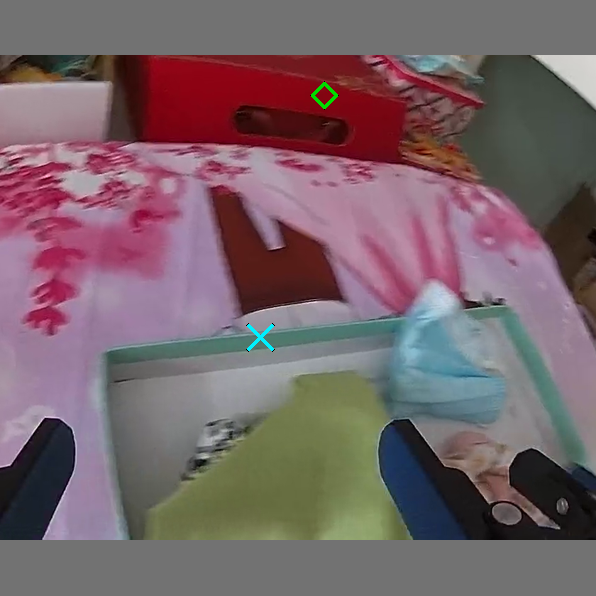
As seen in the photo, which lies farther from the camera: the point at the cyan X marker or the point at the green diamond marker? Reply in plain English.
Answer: The point at the green diamond marker is more distant.
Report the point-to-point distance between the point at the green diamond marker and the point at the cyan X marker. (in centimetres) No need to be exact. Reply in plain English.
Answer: Approximately 34cm.
